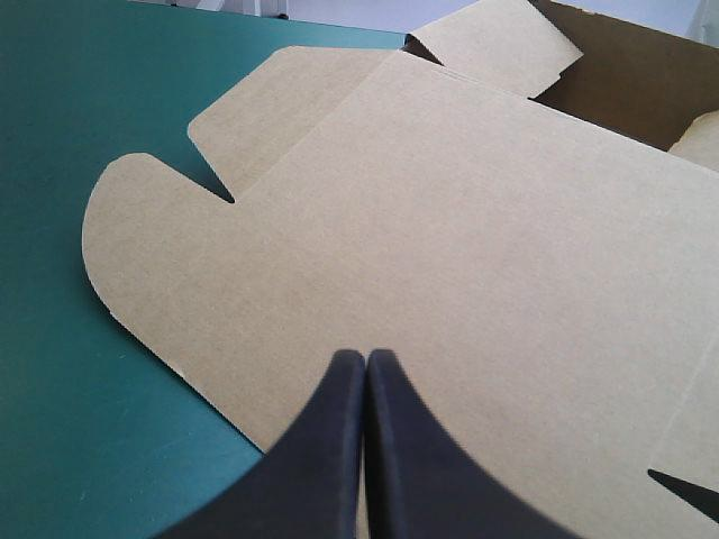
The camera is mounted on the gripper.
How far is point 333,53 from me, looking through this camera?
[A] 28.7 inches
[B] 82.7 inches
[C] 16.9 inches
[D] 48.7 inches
[C] 16.9 inches
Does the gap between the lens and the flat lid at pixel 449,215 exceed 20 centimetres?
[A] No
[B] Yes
[B] Yes
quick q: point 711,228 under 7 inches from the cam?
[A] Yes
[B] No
[B] No
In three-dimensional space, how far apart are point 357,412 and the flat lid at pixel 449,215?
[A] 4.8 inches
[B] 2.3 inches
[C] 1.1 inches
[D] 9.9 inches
[D] 9.9 inches
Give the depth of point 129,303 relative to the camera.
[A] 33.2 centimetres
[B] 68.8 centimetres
[A] 33.2 centimetres
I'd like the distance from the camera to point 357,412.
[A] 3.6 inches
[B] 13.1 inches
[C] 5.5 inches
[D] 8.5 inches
[A] 3.6 inches
